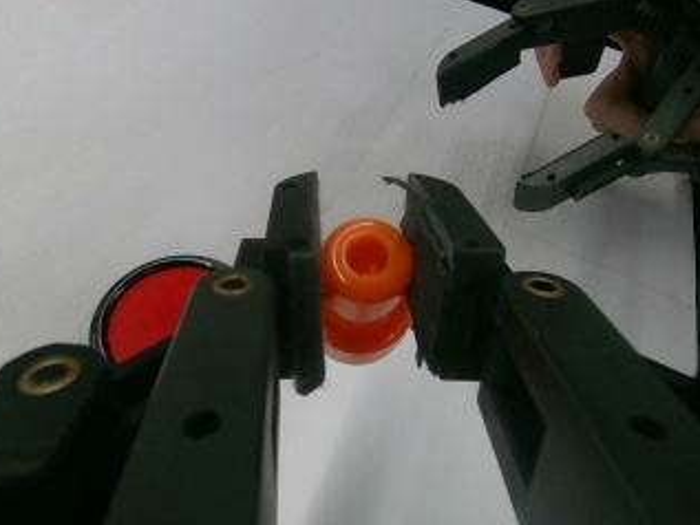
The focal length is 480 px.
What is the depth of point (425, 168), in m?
0.29
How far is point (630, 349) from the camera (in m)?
0.06
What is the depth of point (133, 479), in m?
0.05
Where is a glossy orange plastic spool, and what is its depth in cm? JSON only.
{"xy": [365, 248], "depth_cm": 10.6}
